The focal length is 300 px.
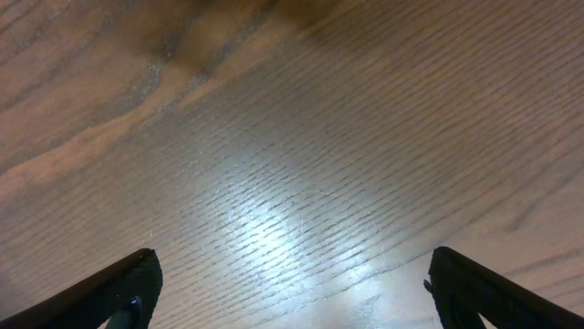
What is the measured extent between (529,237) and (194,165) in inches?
9.06

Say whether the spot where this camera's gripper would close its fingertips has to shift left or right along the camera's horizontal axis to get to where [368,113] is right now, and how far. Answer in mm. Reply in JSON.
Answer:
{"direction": "right", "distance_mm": 46}

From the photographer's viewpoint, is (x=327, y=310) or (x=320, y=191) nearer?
(x=320, y=191)

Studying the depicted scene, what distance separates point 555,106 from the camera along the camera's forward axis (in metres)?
0.174

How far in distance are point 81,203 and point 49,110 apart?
58 millimetres

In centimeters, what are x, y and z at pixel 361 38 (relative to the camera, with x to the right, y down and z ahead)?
(3.9, -6.7, 15.9)

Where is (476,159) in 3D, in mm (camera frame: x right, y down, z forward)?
(117, -2, 183)

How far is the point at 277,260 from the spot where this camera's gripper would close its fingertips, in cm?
11.2

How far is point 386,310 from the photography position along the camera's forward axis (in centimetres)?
21.9

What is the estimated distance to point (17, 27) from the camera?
15.2cm

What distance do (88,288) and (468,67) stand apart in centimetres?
19.5

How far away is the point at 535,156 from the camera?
184 millimetres

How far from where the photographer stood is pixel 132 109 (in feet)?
0.547

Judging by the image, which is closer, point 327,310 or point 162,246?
point 162,246

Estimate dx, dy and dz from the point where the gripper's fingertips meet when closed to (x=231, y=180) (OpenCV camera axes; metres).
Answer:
(-0.035, -0.024, 0.087)

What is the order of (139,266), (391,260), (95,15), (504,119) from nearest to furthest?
1. (139,266)
2. (95,15)
3. (504,119)
4. (391,260)

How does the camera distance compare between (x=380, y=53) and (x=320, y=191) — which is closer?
(x=380, y=53)

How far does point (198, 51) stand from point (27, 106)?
0.102 m

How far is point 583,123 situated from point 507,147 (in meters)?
0.045

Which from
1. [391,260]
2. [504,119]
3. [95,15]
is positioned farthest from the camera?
[391,260]

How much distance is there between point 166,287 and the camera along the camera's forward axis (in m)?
0.206

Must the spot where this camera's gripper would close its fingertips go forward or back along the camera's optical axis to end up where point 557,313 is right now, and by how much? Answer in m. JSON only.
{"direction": "back", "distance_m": 0.038}

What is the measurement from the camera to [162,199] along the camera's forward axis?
0.606ft

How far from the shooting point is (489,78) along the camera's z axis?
16.8 cm

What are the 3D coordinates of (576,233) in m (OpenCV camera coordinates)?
(0.198, 0.049, 0.203)

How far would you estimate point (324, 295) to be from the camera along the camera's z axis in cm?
21.3

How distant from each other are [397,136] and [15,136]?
22.3cm
